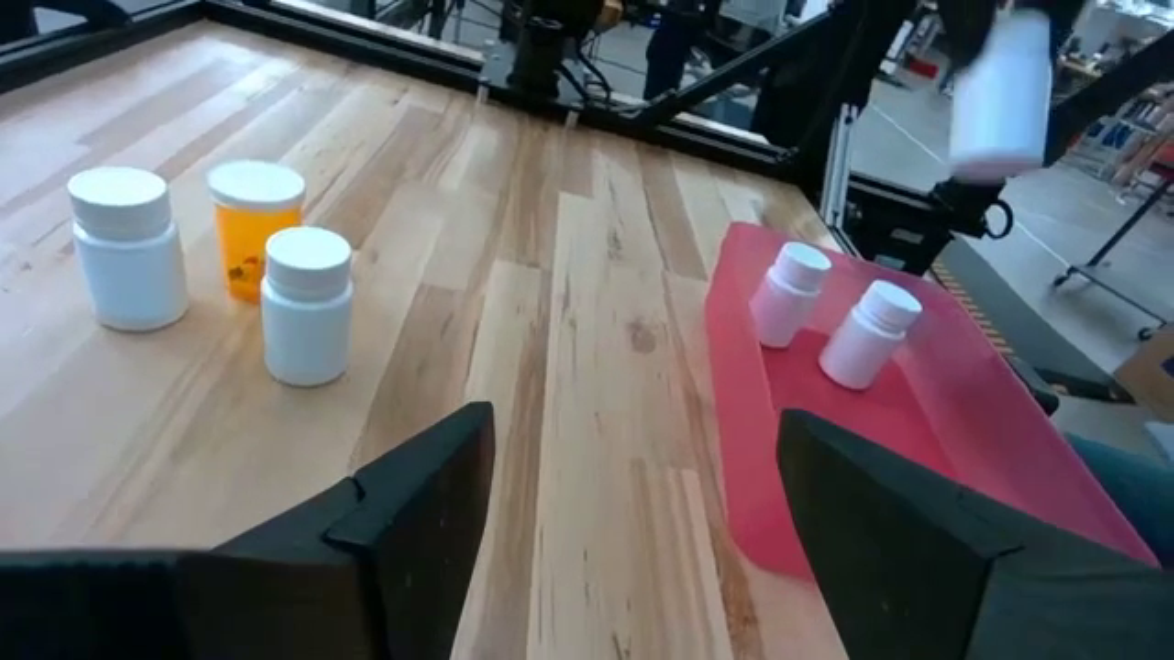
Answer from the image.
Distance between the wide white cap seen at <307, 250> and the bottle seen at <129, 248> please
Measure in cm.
8.2

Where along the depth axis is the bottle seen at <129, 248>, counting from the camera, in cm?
26.7

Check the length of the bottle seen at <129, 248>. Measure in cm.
7.8

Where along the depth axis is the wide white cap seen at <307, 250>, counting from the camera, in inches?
10.5

